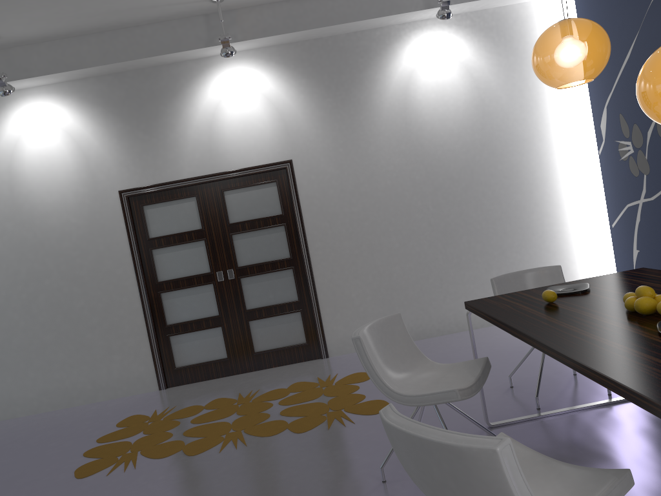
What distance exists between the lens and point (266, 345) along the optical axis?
19.4 feet

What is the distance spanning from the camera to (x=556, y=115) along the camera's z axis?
5.88 meters

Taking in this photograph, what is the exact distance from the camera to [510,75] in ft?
19.1

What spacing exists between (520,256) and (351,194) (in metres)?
1.87

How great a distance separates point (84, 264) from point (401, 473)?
402 cm

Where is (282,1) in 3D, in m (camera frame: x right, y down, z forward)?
(-0.45, -2.32, 5.40)

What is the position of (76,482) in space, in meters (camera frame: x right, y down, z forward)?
(-1.69, 1.56, 3.81)

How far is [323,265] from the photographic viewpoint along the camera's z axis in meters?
5.85

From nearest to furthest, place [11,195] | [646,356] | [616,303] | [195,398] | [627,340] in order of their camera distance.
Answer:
[646,356], [627,340], [616,303], [195,398], [11,195]

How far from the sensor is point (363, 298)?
19.3 ft

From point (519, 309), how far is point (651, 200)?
2.69 meters

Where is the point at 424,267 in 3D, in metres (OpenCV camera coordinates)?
(0.97, 0.20, 5.89)

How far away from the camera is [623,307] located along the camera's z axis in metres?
2.64

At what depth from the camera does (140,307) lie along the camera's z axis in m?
5.79

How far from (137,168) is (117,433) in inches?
100

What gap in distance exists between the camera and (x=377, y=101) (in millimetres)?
5788

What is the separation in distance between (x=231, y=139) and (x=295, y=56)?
3.44 ft

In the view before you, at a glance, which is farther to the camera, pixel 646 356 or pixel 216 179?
pixel 216 179

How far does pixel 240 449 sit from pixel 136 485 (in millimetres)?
682

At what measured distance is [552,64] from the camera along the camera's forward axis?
270 cm

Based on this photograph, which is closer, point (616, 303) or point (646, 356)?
point (646, 356)

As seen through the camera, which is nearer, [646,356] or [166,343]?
[646,356]

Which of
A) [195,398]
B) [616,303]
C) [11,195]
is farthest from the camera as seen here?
[11,195]
